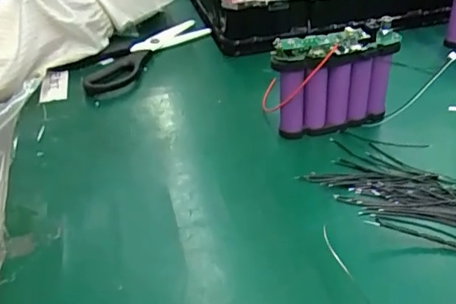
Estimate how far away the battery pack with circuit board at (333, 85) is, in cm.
43.1
